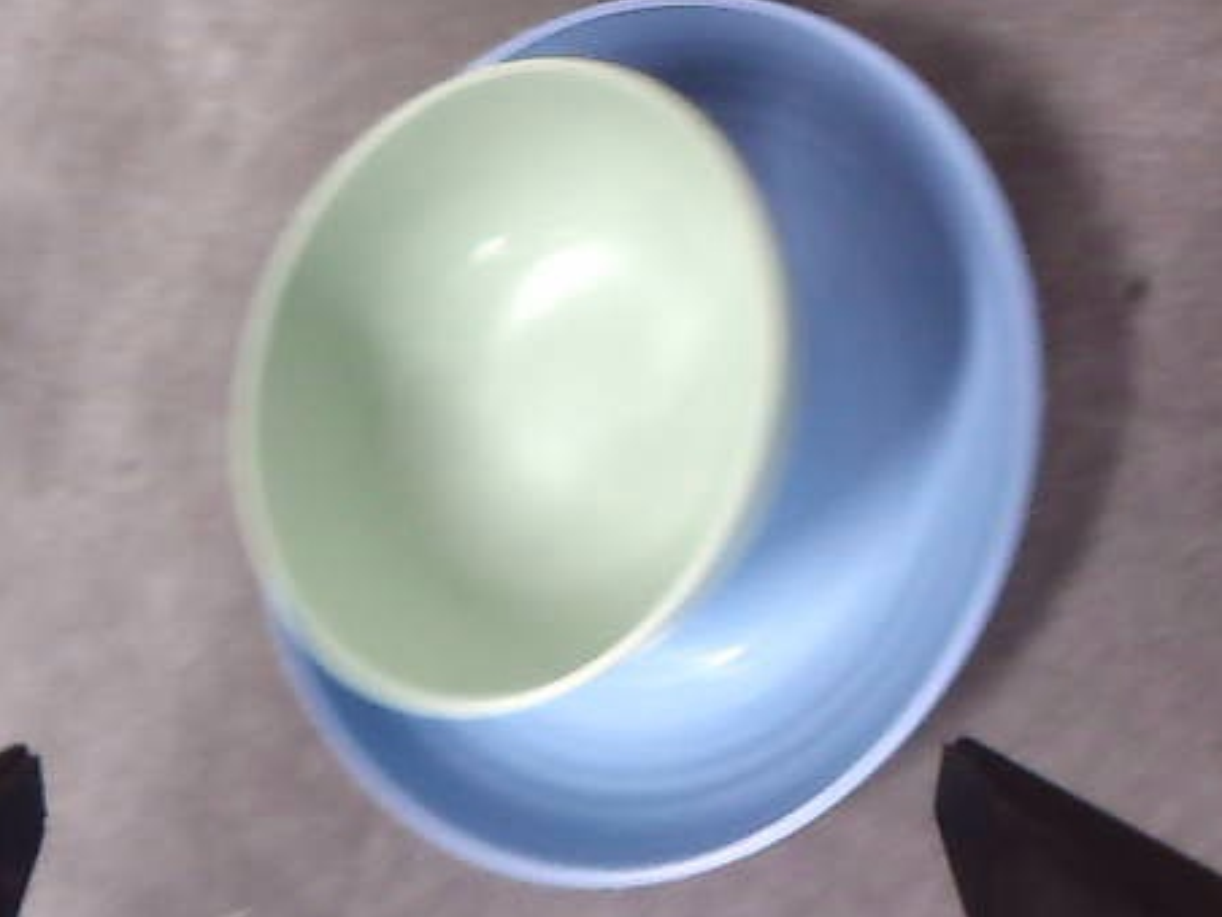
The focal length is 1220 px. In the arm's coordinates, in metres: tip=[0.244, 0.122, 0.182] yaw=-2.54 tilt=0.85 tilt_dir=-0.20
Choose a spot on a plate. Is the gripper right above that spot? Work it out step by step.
Plate: pixel (901, 523)
Where the gripper would land: (974, 766)
Offset right in the picture ≈ -0.009 m
Offset up in the picture ≈ 0.050 m
Picture right, in the arm's axes = (cos(yaw), sin(yaw)) = (cos(-2.54), sin(-2.54)) = (-0.824, -0.566)
Picture up, in the arm's axes = (-sin(yaw), cos(yaw)) = (0.566, -0.824)
Move = offset right × picture right + offset up × picture up = -0.009 × (-0.824, -0.566) + 0.050 × (0.566, -0.824) = (0.036, -0.036) m
New position = tip + move = (0.244, 0.122) + (0.036, -0.036) = (0.280, 0.086) m
Distance to move = √(0.036² + (-0.036)²) = 0.051 m
Lined up (within 0.02 m)? 0.051 ≥ 0.02, so no
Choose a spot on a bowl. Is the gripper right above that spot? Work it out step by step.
Bowl: pixel (509, 385)
Where the gripper would land: (974, 766)
Offset right in the picture ≈ -0.104 m
Offset up in the picture ≈ 0.093 m
Picture right, in the arm's axes = (cos(yaw), sin(yaw)) = (cos(-2.54), sin(-2.54)) = (-0.824, -0.566)
Picture up, in the arm's axes = (-sin(yaw), cos(yaw)) = (0.566, -0.824)
Move = offset right × picture right + offset up × picture up = -0.104 × (-0.824, -0.566) + 0.093 × (0.566, -0.824) = (0.138, -0.018) m
New position = tip + move = (0.244, 0.122) + (0.138, -0.018) = (0.382, 0.104) m
Distance to move = √(0.138² + (-0.018)²) = 0.139 m
Lined up (within 0.02 m)? 0.139 ≥ 0.02, so no
